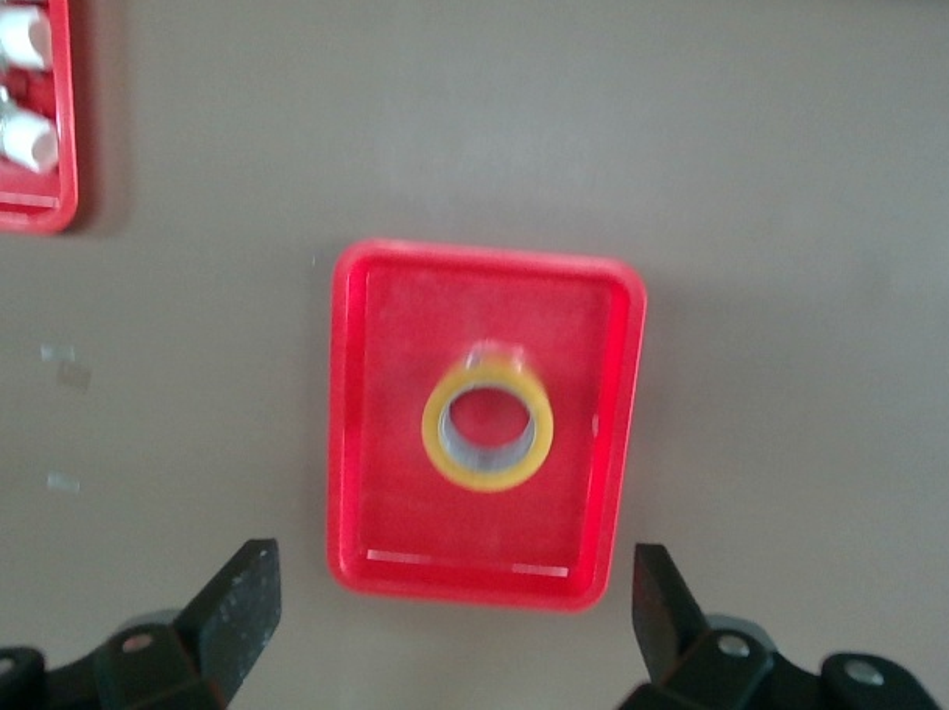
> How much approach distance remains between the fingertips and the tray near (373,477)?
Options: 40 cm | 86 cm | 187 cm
40 cm
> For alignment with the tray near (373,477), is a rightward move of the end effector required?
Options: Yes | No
No
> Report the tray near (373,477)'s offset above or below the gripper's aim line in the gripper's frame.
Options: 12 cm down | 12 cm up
12 cm down
